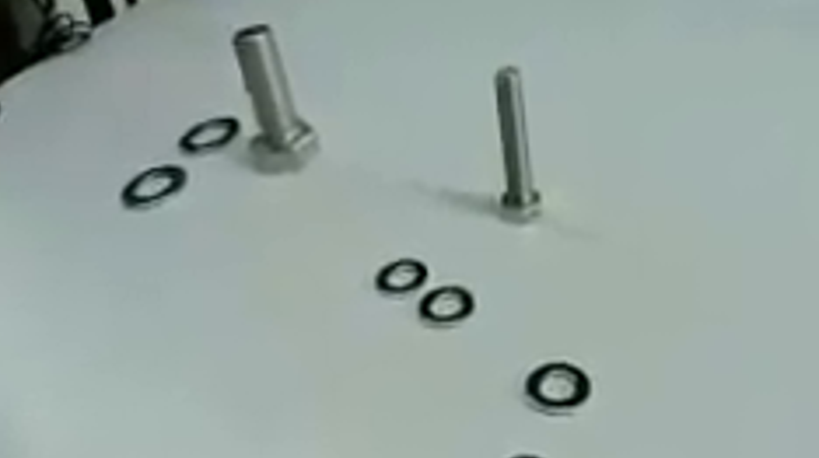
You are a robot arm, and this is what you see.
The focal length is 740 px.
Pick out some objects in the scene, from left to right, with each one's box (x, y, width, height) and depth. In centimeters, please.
1. metal washer: [119, 164, 67, 46], 36.9 cm
2. silver metal bolt: [234, 24, 84, 147], 34.4 cm
3. silver metal bolt: [494, 66, 48, 158], 28.6 cm

